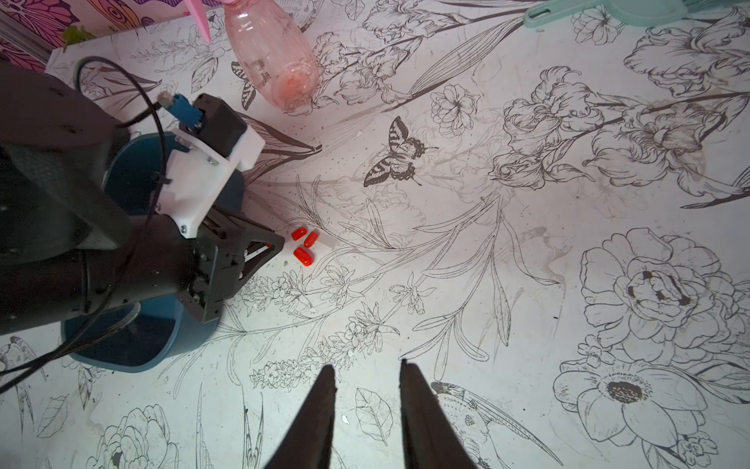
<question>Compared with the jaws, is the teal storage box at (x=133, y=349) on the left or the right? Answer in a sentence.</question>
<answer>The teal storage box at (x=133, y=349) is positioned to the gripper's left.</answer>
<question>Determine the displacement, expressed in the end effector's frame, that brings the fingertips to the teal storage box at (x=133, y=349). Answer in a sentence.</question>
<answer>Move the gripper 267 millimetres left, 158 millimetres down and 145 millimetres forward.</answer>
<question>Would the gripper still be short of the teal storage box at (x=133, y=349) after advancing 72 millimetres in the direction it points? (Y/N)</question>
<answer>Y.</answer>
